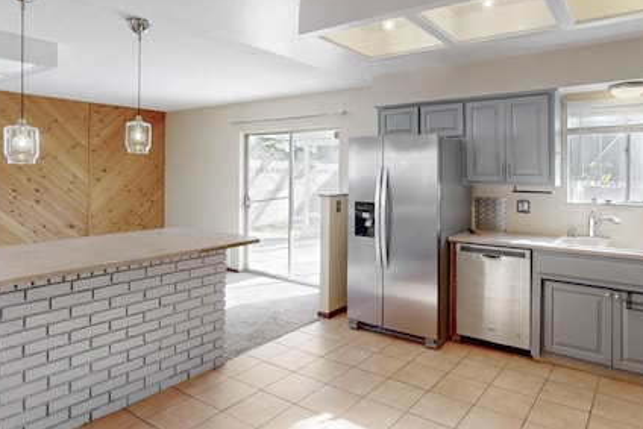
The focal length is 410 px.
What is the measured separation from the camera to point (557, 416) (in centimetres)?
249

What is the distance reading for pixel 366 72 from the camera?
3.94 meters

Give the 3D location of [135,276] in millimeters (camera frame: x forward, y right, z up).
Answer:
(2984, -1200, -389)

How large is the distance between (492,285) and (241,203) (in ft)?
13.3

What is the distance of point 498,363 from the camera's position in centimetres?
322

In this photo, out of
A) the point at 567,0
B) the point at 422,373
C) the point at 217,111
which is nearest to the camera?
the point at 567,0

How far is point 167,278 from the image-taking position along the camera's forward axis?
10.4 ft

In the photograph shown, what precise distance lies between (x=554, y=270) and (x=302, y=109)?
3.69 m

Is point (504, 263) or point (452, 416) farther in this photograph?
point (504, 263)

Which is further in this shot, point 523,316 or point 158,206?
point 158,206

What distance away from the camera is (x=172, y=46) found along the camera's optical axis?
3.54 meters

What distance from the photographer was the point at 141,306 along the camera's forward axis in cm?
303

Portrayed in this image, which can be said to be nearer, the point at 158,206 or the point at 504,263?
the point at 504,263

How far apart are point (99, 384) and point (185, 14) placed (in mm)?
2339

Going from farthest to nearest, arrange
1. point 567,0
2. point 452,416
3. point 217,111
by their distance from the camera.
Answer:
1. point 217,111
2. point 452,416
3. point 567,0

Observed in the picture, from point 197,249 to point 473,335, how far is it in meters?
2.33

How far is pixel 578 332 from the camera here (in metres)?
2.95

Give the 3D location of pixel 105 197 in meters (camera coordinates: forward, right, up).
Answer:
(6.72, -3.19, 0.30)

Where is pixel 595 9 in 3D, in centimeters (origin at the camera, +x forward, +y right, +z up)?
(239, 180, 134)

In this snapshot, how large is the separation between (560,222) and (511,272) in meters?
0.74

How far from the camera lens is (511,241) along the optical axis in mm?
3209

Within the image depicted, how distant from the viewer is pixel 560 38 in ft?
8.98

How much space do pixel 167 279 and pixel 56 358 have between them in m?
0.73
